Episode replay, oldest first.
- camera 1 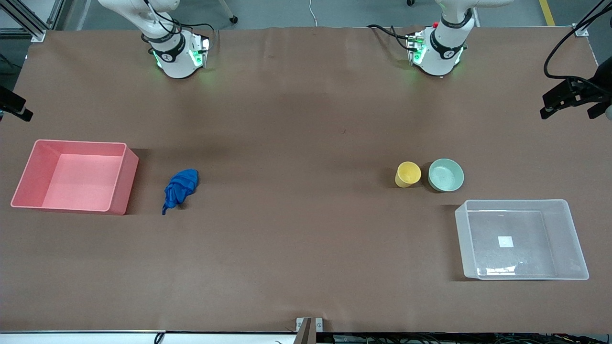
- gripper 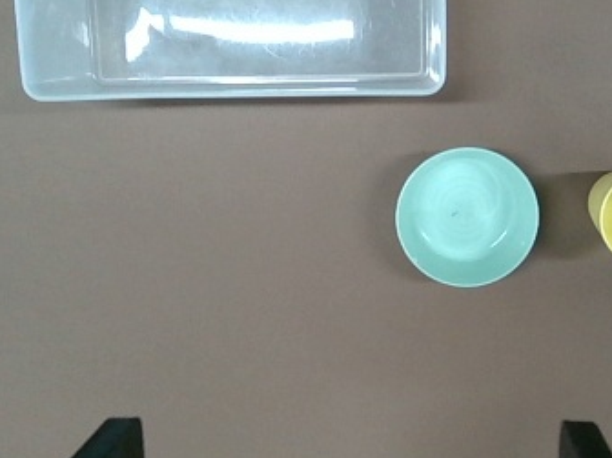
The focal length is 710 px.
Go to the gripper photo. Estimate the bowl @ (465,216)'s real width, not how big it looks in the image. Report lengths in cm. 12.2
